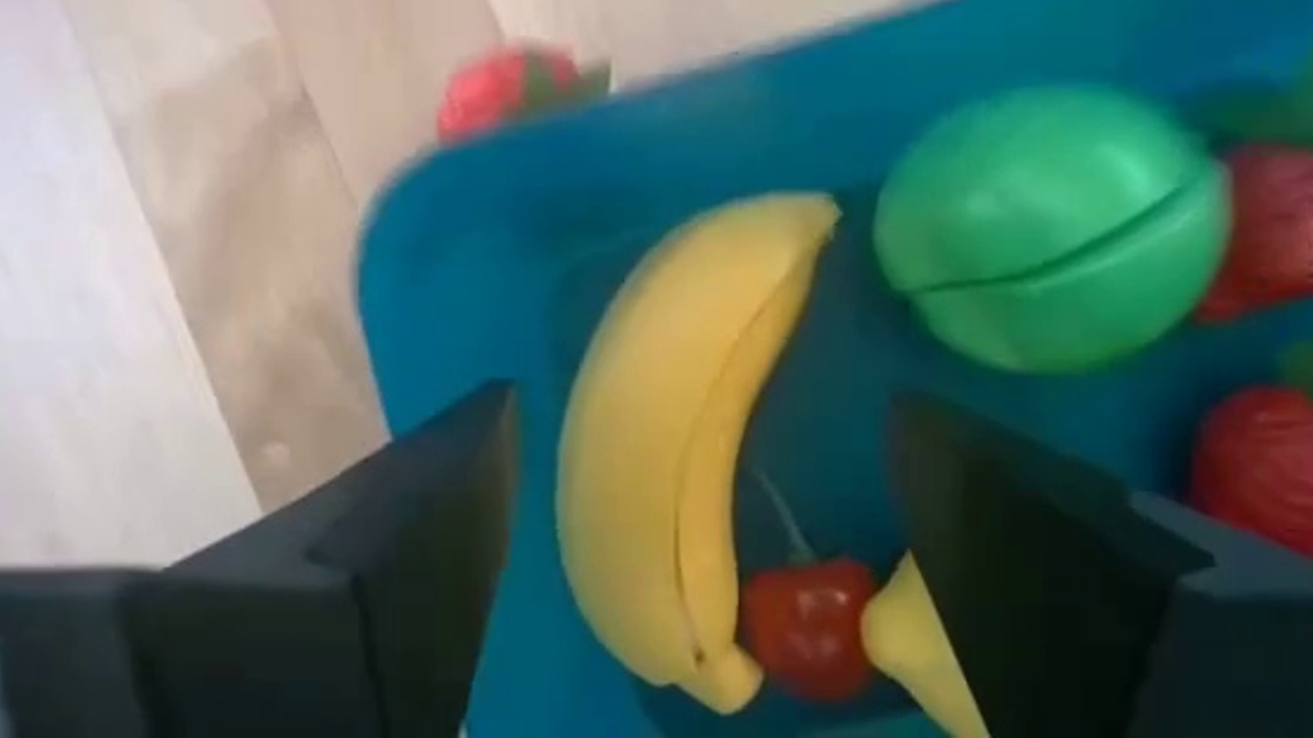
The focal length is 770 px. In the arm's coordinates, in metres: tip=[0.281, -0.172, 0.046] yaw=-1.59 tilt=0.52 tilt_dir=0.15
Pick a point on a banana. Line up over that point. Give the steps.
Banana: at (706, 307)
Spot straight below the gripper: (697, 433)
Error right in the image ≈ 0.002 m
Error up in the image ≈ 0.021 m
Image right, in the arm's axes = (cos(yaw), sin(yaw)) = (cos(-1.59), sin(-1.59)) = (-0.019, -1.000)
Image up, in the arm's axes = (-sin(yaw), cos(yaw)) = (1.000, -0.019)
Move = error right * image right + error up * image up = 0.002 * (-0.019, -1.000) + 0.021 * (1.000, -0.019) = (0.021, -0.002) m
New position = tip + move = (0.281, -0.172) + (0.021, -0.002) = (0.302, -0.174) m
Distance to move = sqrt(0.021^2 + (-0.002)^2) = 0.021 m
Lined up already (within 0.02 m)? 0.021 >= 0.02, so no
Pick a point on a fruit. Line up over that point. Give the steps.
Fruit: at (1048, 226)
Spot straight below the gripper: (697, 433)
Error right in the image ≈ 0.055 m
Error up in the image ≈ 0.032 m
Image right, in the arm's axes = (cos(yaw), sin(yaw)) = (cos(-1.59), sin(-1.59)) = (-0.019, -1.000)
Image up, in the arm's axes = (-sin(yaw), cos(yaw)) = (1.000, -0.019)
Move = error right * image right + error up * image up = 0.055 * (-0.019, -1.000) + 0.032 * (1.000, -0.019) = (0.031, -0.056) m
New position = tip + move = (0.281, -0.172) + (0.031, -0.056) = (0.312, -0.228) m
Distance to move = sqrt(0.031^2 + (-0.056)^2) = 0.064 m
Lined up already (within 0.02 m)? 0.064 >= 0.02, so no
